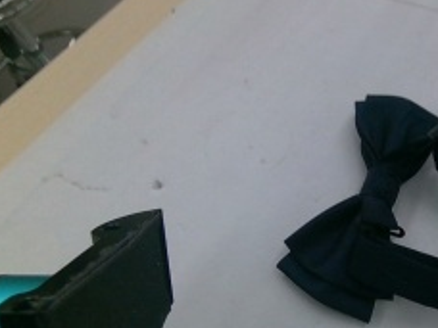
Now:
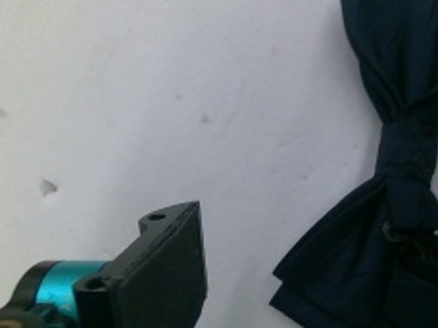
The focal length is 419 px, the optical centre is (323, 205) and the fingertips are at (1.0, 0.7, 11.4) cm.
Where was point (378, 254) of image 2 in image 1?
[351, 239]
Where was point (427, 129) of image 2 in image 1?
[391, 172]
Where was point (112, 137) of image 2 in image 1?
[205, 163]
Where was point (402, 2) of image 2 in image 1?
[389, 111]
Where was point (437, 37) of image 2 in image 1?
[407, 130]
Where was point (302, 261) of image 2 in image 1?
[302, 239]
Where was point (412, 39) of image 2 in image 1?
[390, 127]
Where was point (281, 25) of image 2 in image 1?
[320, 120]
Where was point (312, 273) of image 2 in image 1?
[308, 247]
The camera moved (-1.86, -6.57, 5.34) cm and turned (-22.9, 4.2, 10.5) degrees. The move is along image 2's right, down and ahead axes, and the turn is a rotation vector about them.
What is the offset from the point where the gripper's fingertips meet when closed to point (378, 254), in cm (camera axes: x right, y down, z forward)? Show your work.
In image 1: (351, 239)
Lens distortion: small
Without the rotation = (351, 239) rotated by (22.9, -4.2, -10.5) degrees = (311, 65)
Disparity in y = 65 - 254 = -189 px
Pixels from centre = 65 - 205 = -140 px
Depth = (focal length × move down - pixels from centre × move ahead) / disparity = (419 × (-6.57) - (-140) × 5.34) / (-189) = (-2752.83 - (-747.6)) / (-189) = -2005.23 / (-189) = 10.6 cm
Right of the camera = (x - centre x) × depth / focal length = (378 - 323) × 10.6 / 419 = 1.4 cm
Down from the camera = (y - centre y) × depth / focal length = (254 - 205) × 10.6 / 419 = 1.2 cm
Offset = (right, down, depth) - fingertips = (1.4, 1.2, 10.6) - (1.0, 0.7, 11.4) = (0.4, 0.5, -0.8) cm
Would the fingertips close on that exact spot? yes
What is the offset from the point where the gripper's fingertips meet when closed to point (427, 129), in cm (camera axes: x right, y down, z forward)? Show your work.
In image 1: (391, 172)
Lens distortion: small
Without the rotation = (391, 172) rotated by (22.9, -4.2, -10.5) degrees = (341, -21)
Disparity in y = -21 - 129 = -150 px
Pixels from centre = -21 - 205 = -226 px
Depth = (focal length × move down - pixels from centre × move ahead) / disparity = (419 × (-6.57) - (-226) × 5.34) / (-150) = (-2752.83 - (-1206.84)) / (-150) = -1545.99 / (-150) = 10.3 cm
Right of the camera = (x - centre x) × depth / focal length = (427 - 323) × 10.3 / 419 = 2.6 cm
Down from the camera = (y - centre y) × depth / focal length = (129 - 205) × 10.3 / 419 = -1.9 cm
Offset = (right, down, depth) - fingertips = (2.6, -1.9, 10.3) - (1.0, 0.7, 11.4) = (1.6, -2.6, -1.1) cm
Would the fingertips close on that exact spot? no
